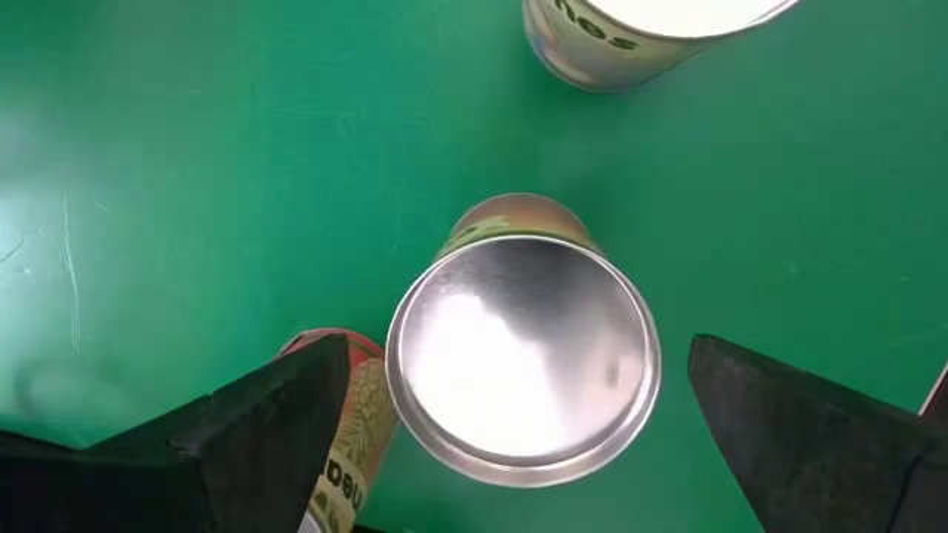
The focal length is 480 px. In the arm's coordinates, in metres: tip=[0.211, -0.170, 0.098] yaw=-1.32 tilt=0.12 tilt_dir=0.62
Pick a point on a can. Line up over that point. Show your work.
Can: pixel (525, 360)
Spot straight below the gripper: (521, 343)
Error right in the image: about 0.001 m
Error up in the image: about -0.005 m
Image right, in the arm's axes = (cos(yaw), sin(yaw)) = (cos(-1.32), sin(-1.32)) = (0.248, -0.969)
Image up, in the arm's axes = (-sin(yaw), cos(yaw)) = (0.969, 0.248)
Move = error right * image right + error up * image up = 0.001 * (0.248, -0.969) + (-0.005) * (0.969, 0.248) = (-0.005, -0.002) m
Target = tip + move = (0.211, -0.170) + (-0.005, -0.002) = (0.206, -0.172) m
Length of the move = sqrt((-0.005)^2 + (-0.002)^2) = 0.005 m
Lined up before the move (within 0.02 m)? 0.005 < 0.02, so yes
